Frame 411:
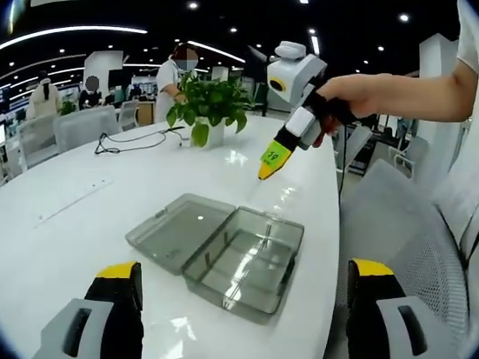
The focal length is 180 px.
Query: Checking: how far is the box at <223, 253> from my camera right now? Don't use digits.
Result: twenty-seven centimetres
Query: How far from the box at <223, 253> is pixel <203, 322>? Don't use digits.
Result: twelve centimetres
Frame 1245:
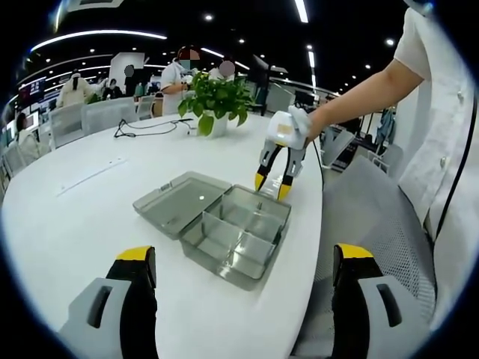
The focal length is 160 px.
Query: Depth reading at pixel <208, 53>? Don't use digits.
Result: three hundred sixty-five centimetres
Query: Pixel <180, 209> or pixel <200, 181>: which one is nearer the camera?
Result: pixel <180, 209>
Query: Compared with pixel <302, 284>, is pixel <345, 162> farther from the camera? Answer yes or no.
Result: yes
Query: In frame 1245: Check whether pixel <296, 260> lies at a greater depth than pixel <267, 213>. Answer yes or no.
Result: no
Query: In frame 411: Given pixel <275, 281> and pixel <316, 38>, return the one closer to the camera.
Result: pixel <275, 281>
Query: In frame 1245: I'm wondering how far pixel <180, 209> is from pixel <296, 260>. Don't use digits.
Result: twenty-one centimetres
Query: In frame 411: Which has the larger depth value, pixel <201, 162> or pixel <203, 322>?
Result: pixel <201, 162>
